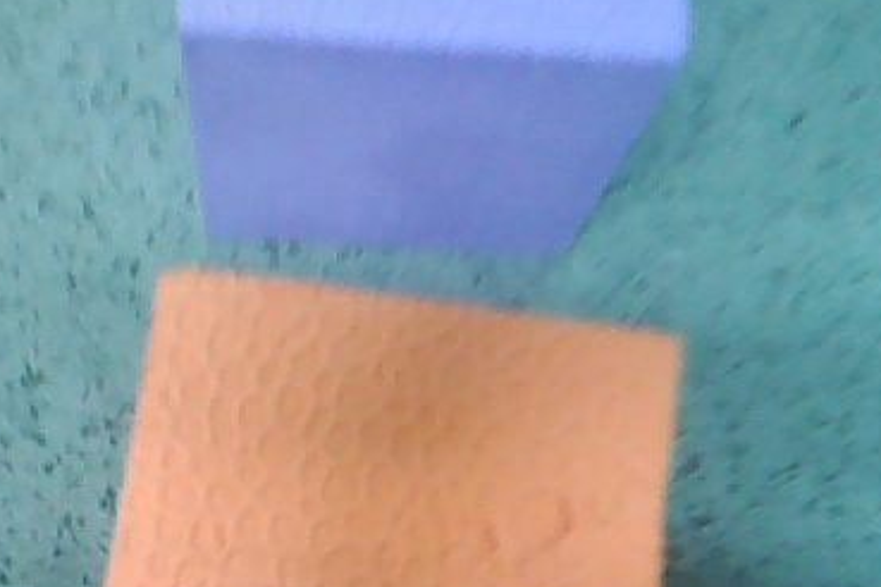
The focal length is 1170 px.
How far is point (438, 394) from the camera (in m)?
0.129
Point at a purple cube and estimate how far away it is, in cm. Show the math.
Location: (404, 84)
Endpoints: (189, 90), (662, 90)
Span in pixels = 662 - 189 = 473 px
Physical span: about 5.9 cm
Depth = focal length * physical span / span in pixels = 1170 * 5.9 / 473 = 14.6 cm
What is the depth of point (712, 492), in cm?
19.2
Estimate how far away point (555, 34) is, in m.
0.140
